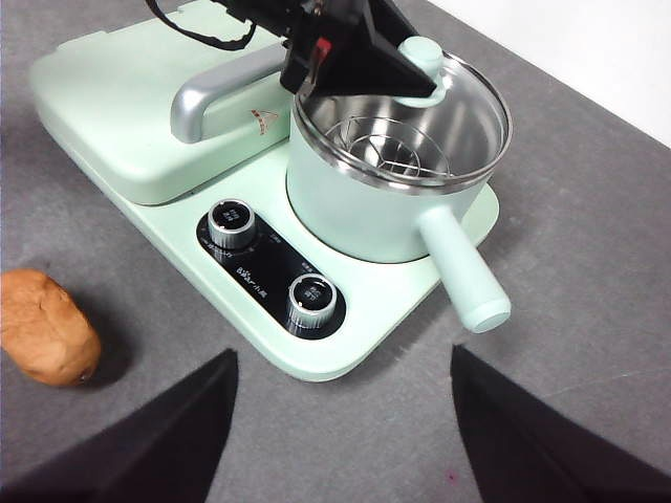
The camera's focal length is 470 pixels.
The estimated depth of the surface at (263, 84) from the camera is 385 millimetres.
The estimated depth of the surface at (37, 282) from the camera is 318 millimetres.
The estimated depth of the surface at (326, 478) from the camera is 326 millimetres.
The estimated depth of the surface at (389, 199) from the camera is 305 millimetres.
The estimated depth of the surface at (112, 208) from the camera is 419 millimetres.
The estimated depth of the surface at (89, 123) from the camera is 354 millimetres.
